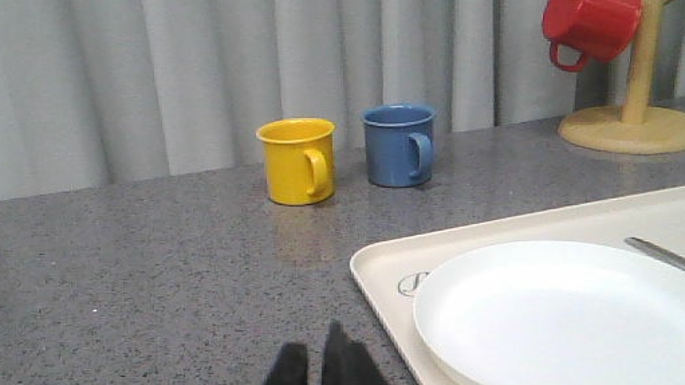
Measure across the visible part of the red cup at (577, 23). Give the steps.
Physical span ≈ 9.2 cm
Edge pixels: (543, 14), (631, 39)
Span in pixels = √((631 − 543)² + (39 − 14)²) = 91 px
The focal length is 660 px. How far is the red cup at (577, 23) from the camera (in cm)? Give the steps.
Distance = focal length × physical span ÷ span in pixels = 660 × 9.2 ÷ 91 = 66.7 cm
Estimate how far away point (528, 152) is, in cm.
72.9
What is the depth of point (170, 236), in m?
0.60
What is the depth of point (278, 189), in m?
0.65
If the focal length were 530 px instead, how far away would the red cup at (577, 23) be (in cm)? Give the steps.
Distance = focal length × physical span ÷ span in pixels = 530 × 9.2 ÷ 91 = 53.6 cm
